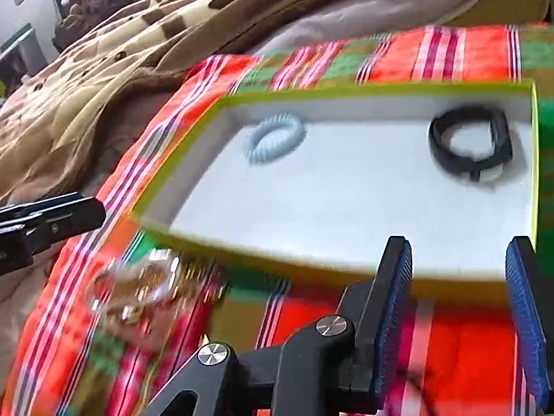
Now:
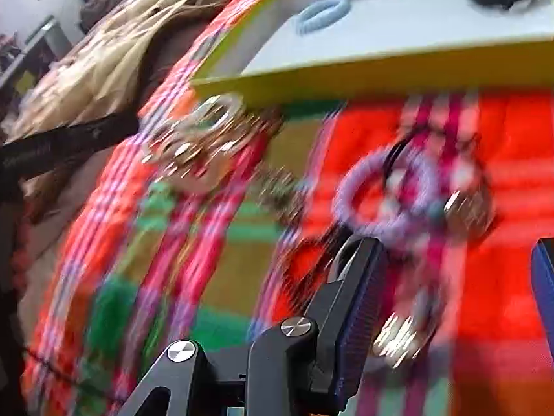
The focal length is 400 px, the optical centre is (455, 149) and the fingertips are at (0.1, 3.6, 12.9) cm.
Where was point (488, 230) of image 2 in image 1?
out of view
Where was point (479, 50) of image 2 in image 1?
[437, 272]
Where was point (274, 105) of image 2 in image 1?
[216, 263]
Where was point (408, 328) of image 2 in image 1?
out of view
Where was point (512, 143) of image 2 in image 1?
[466, 378]
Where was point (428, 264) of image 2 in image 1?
out of view
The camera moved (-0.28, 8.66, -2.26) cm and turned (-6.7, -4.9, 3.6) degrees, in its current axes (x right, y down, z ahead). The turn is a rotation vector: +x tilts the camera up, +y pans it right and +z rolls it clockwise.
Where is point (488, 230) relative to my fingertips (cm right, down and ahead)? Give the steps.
Match in image 1: out of view, so can't triangulate
Depth ~ 16.6 cm
Right of the camera = (x - centre x) * depth / focal length = (488 - 455) * 16.6 / 400 = 1.4 cm
Down from the camera = (y - centre y) * depth / focal length = (230 - 149) * 16.6 / 400 = 3.4 cm
From the fingertips = (right, down, depth) - fingertips = (1.4, 3.4, 16.6) - (0.1, 3.6, 12.9) = (1.3, -0.2, 3.7) cm
Between the fingers? no
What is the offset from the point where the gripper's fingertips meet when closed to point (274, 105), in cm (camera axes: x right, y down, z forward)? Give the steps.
Match in image 1: (216, 263)
Lens distortion: too large to triangulate
Depth ~ 25.9 cm
Right of the camera ~ -12.7 cm
Down from the camera ~ -3.0 cm
From the fingertips = (right, down, depth) - fingertips = (-12.7, -3.0, 25.9) - (0.1, 3.6, 12.9) = (-12.8, -6.6, 13.0) cm
Between the fingers? no
